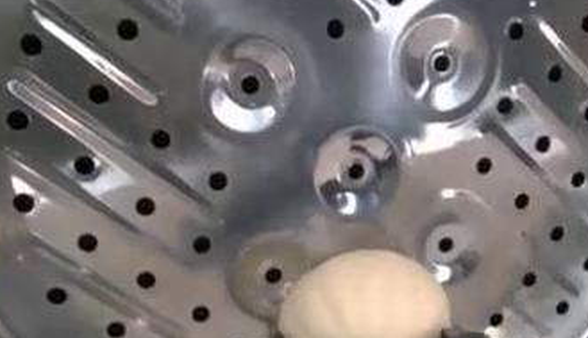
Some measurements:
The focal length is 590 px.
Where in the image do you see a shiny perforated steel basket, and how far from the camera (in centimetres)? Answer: (115, 88), 20.6 cm
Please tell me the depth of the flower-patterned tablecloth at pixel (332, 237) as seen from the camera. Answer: Can't see any flower-patterned tablecloth.
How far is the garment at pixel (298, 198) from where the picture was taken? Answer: Garment not visible.
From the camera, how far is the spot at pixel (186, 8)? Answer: ~20.3 cm.
